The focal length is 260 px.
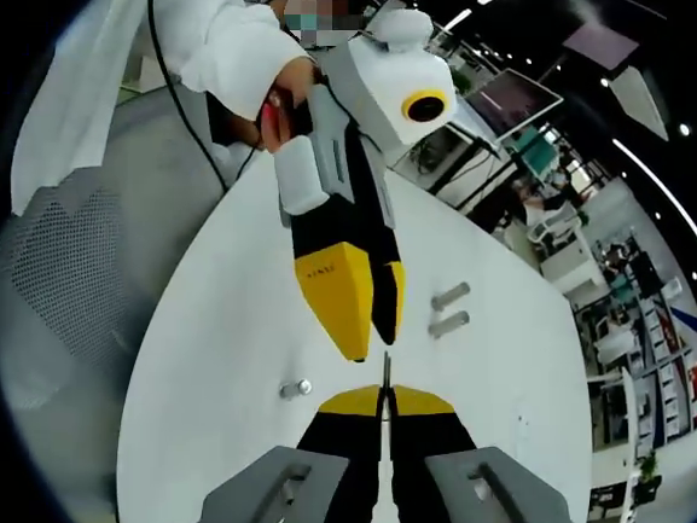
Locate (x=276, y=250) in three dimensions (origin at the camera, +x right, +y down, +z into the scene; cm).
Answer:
(-9.1, -1.4, 31.3)

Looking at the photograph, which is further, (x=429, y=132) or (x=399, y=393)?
(x=429, y=132)

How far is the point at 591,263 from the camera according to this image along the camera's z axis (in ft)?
6.894

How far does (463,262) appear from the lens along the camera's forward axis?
49.0 centimetres

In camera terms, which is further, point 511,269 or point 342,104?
point 511,269

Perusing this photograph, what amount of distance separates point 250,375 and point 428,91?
10.61 inches

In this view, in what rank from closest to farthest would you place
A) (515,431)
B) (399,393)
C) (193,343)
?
1. (399,393)
2. (193,343)
3. (515,431)

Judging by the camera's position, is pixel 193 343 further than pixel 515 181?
No

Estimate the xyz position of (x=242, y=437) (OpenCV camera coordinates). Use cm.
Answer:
(-10.5, 16.1, 18.3)

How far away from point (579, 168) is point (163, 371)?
6261 mm

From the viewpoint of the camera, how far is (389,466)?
0.712 ft

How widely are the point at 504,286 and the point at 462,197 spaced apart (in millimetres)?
1723

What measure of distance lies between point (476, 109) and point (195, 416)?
93.7 centimetres

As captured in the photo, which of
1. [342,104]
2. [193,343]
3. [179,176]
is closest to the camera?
[342,104]

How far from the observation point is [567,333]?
0.618 meters

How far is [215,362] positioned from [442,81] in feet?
0.938

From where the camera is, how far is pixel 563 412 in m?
0.404

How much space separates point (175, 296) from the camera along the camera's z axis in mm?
225

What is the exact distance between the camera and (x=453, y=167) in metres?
0.791

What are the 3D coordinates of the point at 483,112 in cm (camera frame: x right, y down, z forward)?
(38.6, -45.0, 58.8)

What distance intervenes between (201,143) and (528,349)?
2.313 ft

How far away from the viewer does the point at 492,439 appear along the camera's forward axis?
287 mm

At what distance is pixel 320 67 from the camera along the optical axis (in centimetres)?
11.5
